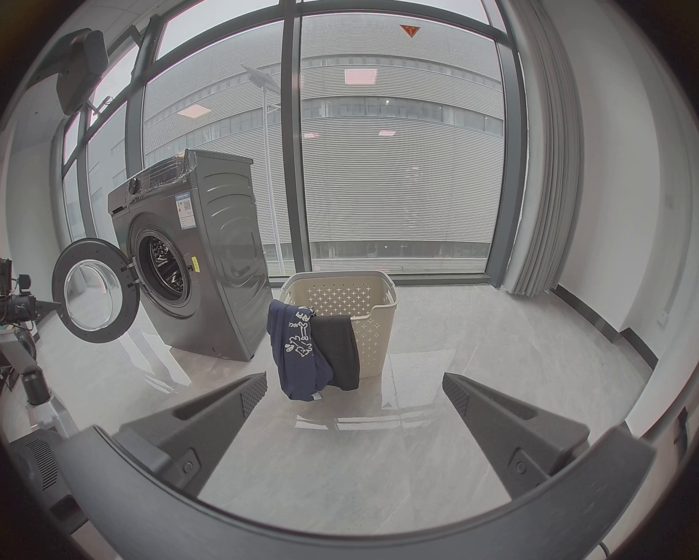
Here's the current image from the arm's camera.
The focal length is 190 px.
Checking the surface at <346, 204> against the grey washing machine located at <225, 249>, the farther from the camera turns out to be the surface at <346, 204>.
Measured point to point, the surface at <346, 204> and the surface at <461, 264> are 1.01 m apart.
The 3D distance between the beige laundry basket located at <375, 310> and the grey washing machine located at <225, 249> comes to 0.56 m.
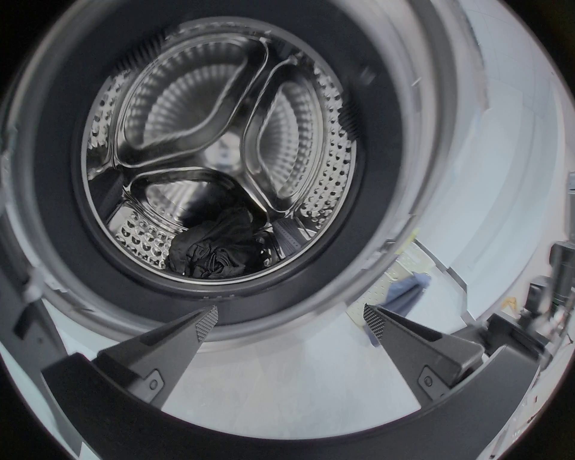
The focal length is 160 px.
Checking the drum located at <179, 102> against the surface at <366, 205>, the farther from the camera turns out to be the drum located at <179, 102>.
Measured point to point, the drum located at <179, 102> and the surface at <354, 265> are 0.40 m apart.
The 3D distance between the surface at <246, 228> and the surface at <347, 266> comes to 0.29 m.
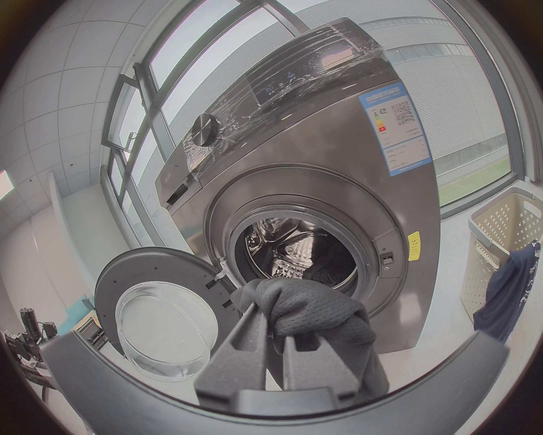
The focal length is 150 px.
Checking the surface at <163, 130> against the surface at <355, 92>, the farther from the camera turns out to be the surface at <163, 130>.
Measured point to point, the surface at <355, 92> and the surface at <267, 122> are 0.12 m apart.
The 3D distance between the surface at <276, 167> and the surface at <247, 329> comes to 0.21 m.
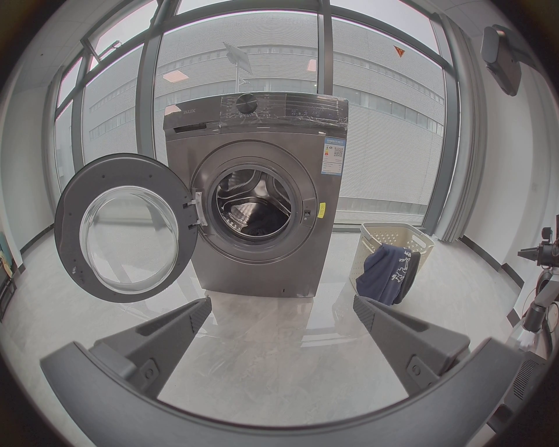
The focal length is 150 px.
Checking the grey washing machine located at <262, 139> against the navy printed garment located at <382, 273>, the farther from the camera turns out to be the navy printed garment.
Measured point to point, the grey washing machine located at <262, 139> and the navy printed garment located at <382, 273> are 0.66 m apart.
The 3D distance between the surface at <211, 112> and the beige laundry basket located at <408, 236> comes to 1.12 m.
